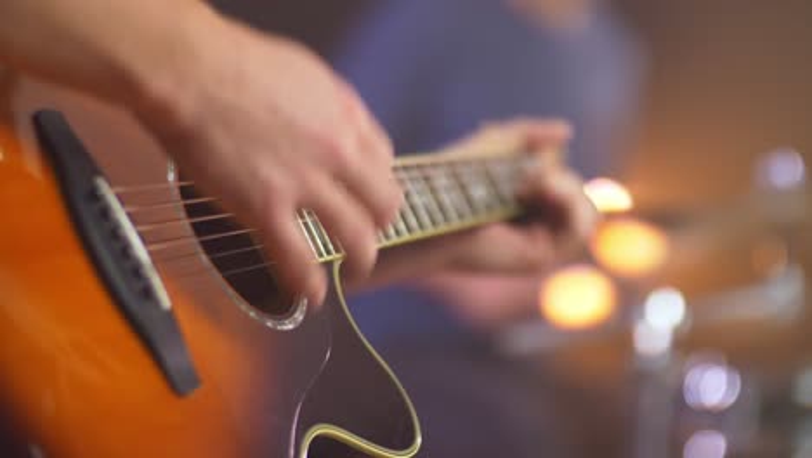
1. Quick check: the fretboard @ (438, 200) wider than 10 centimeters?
no
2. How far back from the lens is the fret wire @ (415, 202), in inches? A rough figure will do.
~36 inches
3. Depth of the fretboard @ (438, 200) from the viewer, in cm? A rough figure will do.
~95 centimeters
